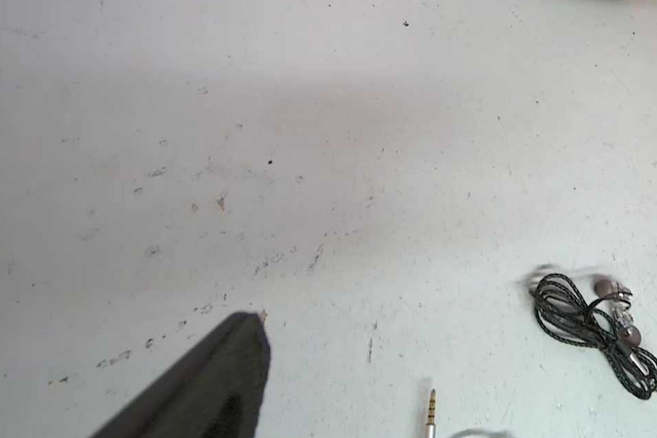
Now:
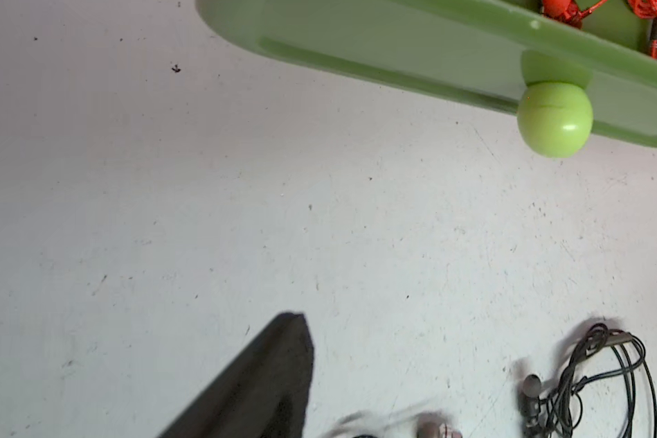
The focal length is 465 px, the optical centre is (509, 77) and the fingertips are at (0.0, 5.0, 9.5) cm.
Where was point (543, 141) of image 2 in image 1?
out of view
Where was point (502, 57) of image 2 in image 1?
out of view
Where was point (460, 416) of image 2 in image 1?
[626, 282]
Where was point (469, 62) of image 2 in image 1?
out of view
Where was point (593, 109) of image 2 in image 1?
out of view
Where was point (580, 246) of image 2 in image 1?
out of view
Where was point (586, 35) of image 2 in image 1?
out of view
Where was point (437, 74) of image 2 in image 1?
out of view
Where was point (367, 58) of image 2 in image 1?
out of view
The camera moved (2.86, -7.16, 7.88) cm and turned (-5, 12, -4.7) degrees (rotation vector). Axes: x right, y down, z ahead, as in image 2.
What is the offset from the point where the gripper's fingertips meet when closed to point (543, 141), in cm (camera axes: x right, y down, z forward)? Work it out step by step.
Same point in image 1: out of view, so can't triangulate
Depth by eye ≈ 14.1 cm
Right of the camera = (x - centre x) × depth / focal length = (543 - 509) × 14.1 / 465 = 1.0 cm
Down from the camera = (y - centre y) × depth / focal length = (141 - 77) × 14.1 / 465 = 1.9 cm
From the fingertips = (right, down, depth) - fingertips = (1.0, 1.9, 14.1) - (0.0, 5.0, 9.5) = (1.0, -3.1, 4.6) cm
Between the fingers? no
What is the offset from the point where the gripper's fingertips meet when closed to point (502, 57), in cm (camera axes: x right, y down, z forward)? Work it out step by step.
Same point in image 1: out of view, so can't triangulate
Depth by eye ≈ 11.8 cm
Right of the camera = (x - centre x) × depth / focal length = (502 - 509) × 11.8 / 465 = -0.2 cm
Down from the camera = (y - centre y) × depth / focal length = (57 - 77) × 11.8 / 465 = -0.5 cm
From the fingertips = (right, down, depth) - fingertips = (-0.2, -0.5, 11.8) - (0.0, 5.0, 9.5) = (-0.2, -5.5, 2.3) cm
Between the fingers? no
